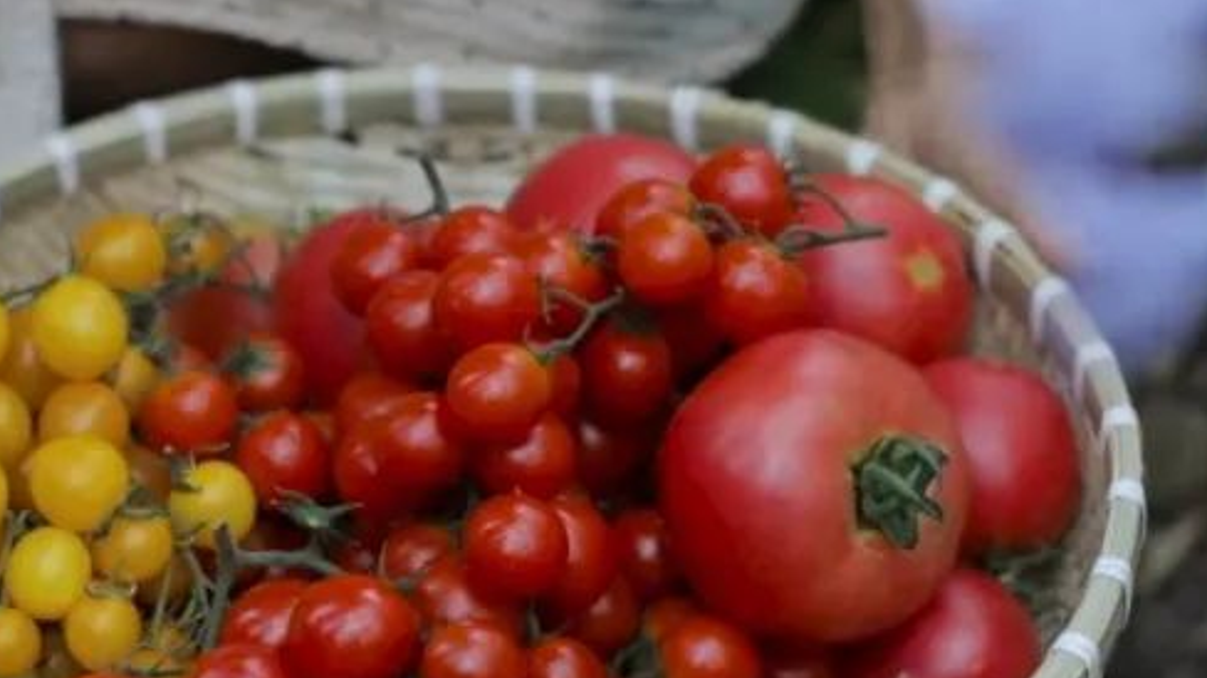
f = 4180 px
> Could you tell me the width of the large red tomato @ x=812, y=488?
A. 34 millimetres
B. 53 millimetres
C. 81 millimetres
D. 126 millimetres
C. 81 millimetres
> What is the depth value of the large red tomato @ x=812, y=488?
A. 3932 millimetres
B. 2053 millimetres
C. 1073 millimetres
C. 1073 millimetres
